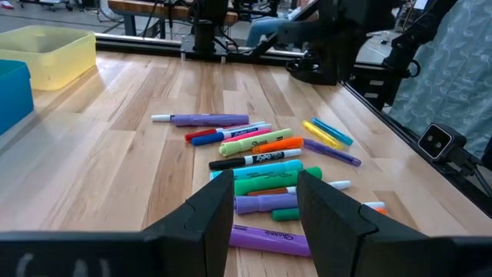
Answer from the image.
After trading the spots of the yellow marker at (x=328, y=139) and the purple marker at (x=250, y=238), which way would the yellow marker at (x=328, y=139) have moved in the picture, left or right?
left
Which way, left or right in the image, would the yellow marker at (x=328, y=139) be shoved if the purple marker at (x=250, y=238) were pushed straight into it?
right
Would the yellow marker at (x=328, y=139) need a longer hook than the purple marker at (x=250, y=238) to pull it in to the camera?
yes
